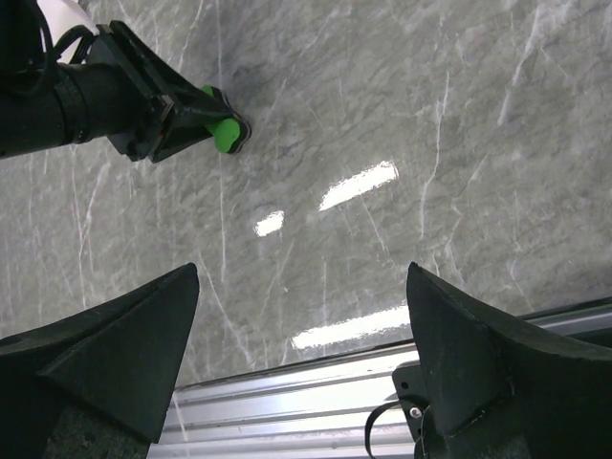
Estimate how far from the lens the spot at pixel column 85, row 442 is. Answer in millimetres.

80 millimetres

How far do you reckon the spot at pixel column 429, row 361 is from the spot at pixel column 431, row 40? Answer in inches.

10.5 inches

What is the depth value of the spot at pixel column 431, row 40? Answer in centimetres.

29.5 centimetres

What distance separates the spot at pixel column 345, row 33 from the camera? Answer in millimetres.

329 millimetres

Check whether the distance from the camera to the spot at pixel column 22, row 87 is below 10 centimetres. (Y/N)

N

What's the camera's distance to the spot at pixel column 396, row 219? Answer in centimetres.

32.0 centimetres

